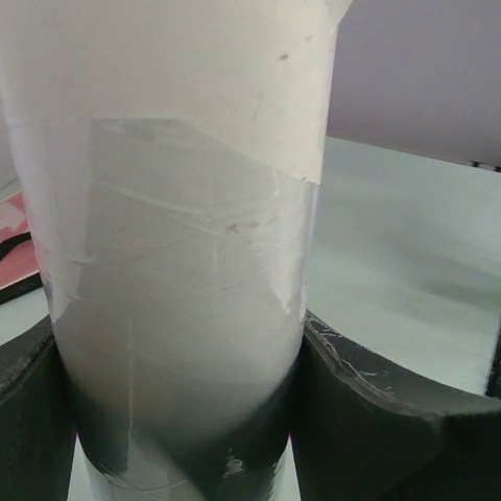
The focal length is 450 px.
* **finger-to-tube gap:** 3.8 inches
